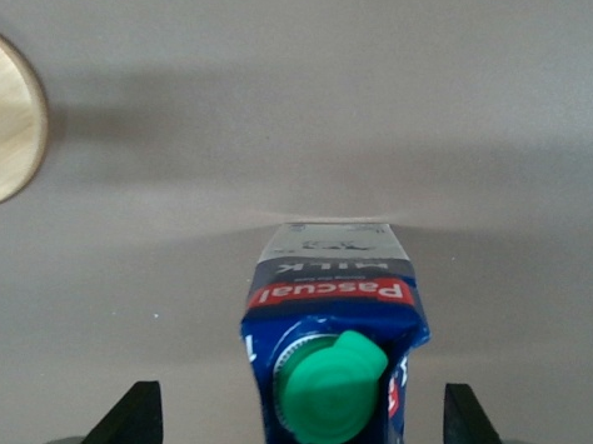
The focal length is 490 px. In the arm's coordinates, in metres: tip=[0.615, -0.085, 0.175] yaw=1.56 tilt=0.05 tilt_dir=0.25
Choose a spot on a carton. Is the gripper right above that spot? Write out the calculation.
Carton: pixel (332, 362)
Where the gripper would land: (302, 412)
Gap right in the image ≈ 0.011 m
Gap up in the image ≈ 0.025 m
Image right, in the arm's axes = (cos(yaw), sin(yaw)) = (cos(1.56), sin(1.56)) = (0.011, 1.000)
Image up, in the arm's axes = (-sin(yaw), cos(yaw)) = (-1.000, 0.011)
Move = gap right × image right + gap up × image up = 0.011 × (0.011, 1.000) + 0.025 × (-1.000, 0.011) = (-0.025, 0.011) m
Goal = tip + move = (0.615, -0.085) + (-0.025, 0.011) = (0.590, -0.074) m
Distance to move = √((-0.025)² + 0.011²) = 0.027 m
Lined up (within 0.02 m)? 0.027 ≥ 0.02, so no
